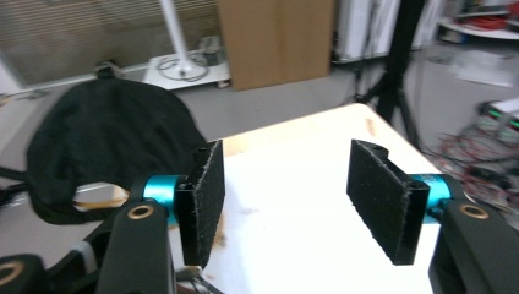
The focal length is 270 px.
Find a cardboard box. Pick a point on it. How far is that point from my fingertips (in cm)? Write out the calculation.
Where the fingertips would meet: at (280, 162), depth ≈ 11.2 cm
Cardboard box: at (276, 37), depth ≈ 188.0 cm
Forward = object depth − fingertip depth = 188.0 − 11.2 = 176.8 cm
Right of the fingertips ≈ 11.1 cm
Down from the fingertips ≈ -78.0 cm
Straight-line distance = √(forward² + right² + down²) = √(176.8² + 11.1² + (-78.0)²) = 193.6 cm
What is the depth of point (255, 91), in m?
2.085
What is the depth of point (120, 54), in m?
2.444
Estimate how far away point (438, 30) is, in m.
2.446
